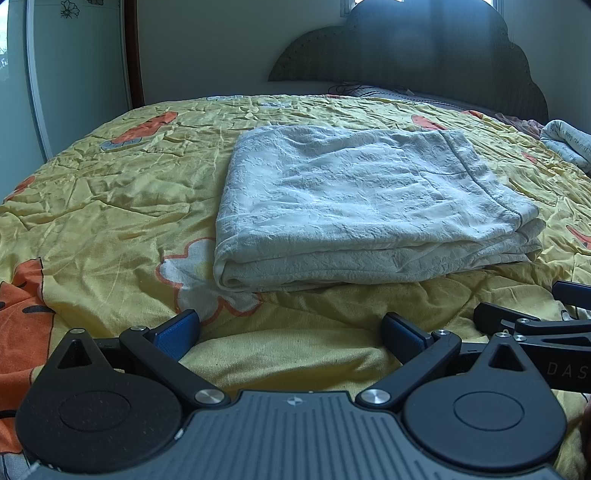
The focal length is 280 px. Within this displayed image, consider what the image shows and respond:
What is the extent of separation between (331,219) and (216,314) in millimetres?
90

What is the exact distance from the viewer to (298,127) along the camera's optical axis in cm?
30.7

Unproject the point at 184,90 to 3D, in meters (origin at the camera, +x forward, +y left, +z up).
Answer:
(1.350, 0.618, 0.844)

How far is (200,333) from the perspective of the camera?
0.486 feet

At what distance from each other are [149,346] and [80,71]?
131.4cm

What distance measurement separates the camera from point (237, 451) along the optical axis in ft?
0.14

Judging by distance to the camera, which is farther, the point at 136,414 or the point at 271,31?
the point at 271,31

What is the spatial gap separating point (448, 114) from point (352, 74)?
82.9 centimetres

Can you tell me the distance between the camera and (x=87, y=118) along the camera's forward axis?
35.10 inches

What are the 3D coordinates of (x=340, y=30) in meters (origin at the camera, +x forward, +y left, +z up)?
(1.188, -0.240, 1.109)

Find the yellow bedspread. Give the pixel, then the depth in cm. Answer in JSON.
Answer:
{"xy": [108, 207], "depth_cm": 24.2}

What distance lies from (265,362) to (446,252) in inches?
5.26

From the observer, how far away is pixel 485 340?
13.2 centimetres

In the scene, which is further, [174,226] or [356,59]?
[356,59]

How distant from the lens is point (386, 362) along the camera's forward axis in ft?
0.43

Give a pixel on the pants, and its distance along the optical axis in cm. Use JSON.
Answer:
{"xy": [354, 207], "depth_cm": 20.7}

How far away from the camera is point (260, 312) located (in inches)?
6.18

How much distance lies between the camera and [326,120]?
483mm

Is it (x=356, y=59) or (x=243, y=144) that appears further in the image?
(x=356, y=59)
